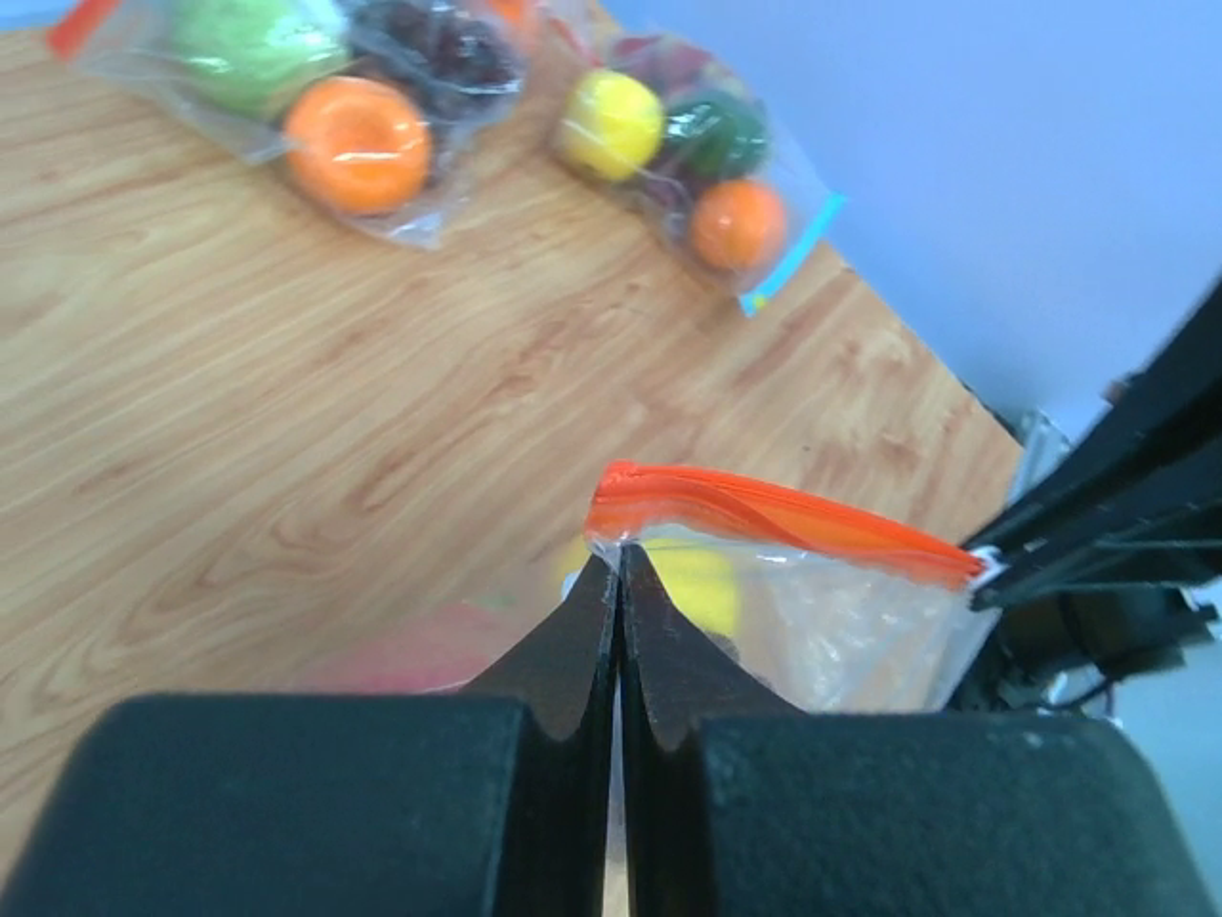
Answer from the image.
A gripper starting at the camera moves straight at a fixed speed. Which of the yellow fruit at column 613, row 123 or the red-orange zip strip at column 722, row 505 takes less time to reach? the red-orange zip strip
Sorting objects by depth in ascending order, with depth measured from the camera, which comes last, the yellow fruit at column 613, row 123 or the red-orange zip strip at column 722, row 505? the yellow fruit
